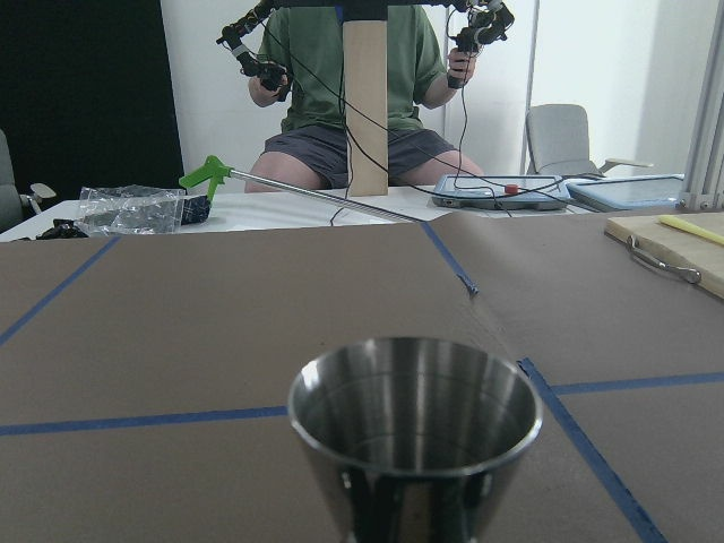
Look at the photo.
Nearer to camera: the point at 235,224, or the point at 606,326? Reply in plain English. I'd say the point at 606,326.
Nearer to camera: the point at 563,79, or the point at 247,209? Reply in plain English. I'd say the point at 247,209.
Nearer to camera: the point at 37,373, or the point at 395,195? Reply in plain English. I'd say the point at 37,373.
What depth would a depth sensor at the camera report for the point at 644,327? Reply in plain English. 16.7 in, roughly.
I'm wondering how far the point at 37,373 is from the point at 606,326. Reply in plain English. Roughly 17.2 in in a straight line.
